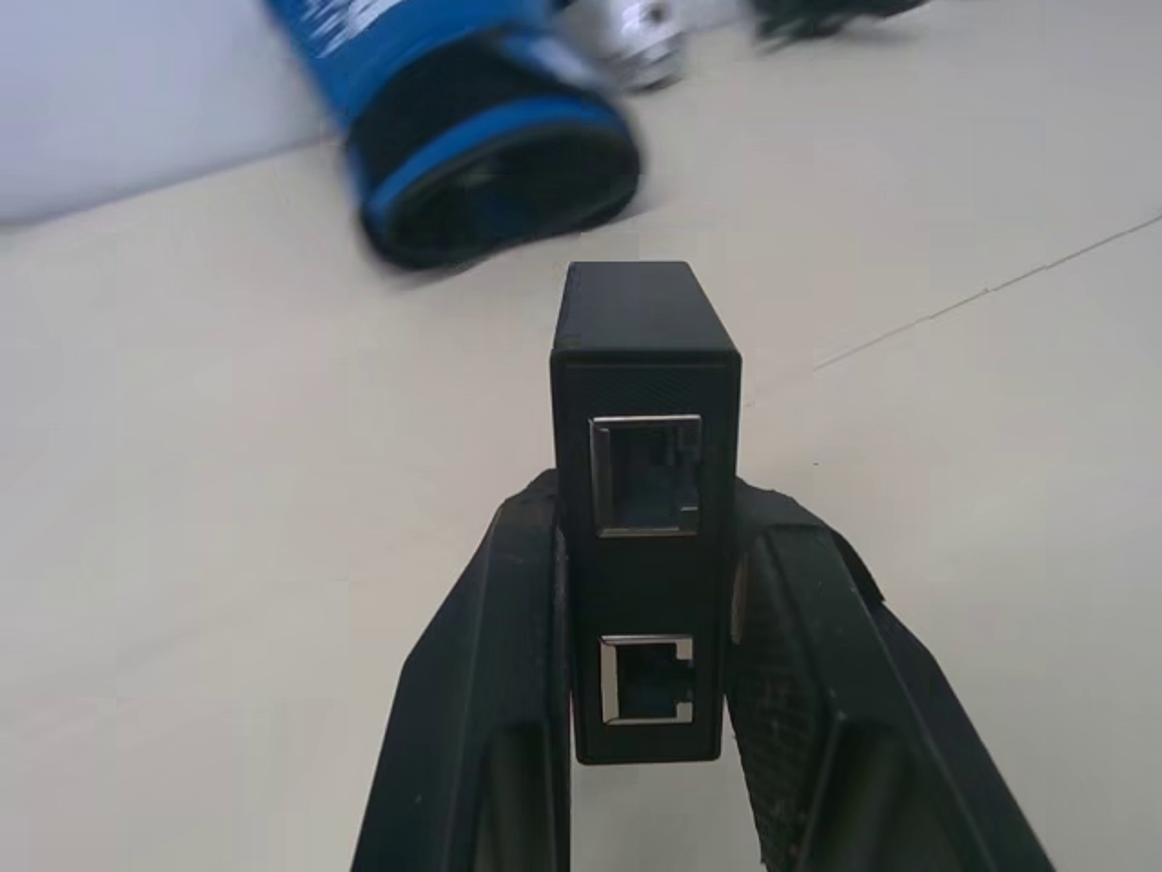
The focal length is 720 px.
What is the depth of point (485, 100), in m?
0.296
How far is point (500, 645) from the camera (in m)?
0.063
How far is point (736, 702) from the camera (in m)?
0.079
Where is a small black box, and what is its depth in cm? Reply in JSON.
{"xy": [647, 364], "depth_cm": 7.1}
